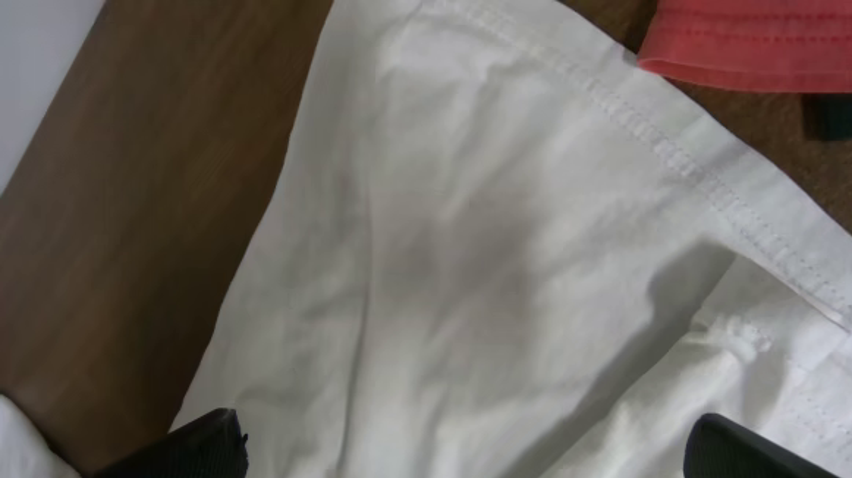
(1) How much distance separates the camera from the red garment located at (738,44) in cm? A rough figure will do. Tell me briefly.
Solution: Looks like 14 cm.
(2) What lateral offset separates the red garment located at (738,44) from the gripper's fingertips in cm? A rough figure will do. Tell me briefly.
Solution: Something like 8 cm to the right.
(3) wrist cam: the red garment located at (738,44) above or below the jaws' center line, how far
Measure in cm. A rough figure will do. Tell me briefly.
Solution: Go 7 cm up.
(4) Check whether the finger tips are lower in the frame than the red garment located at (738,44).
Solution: Yes.
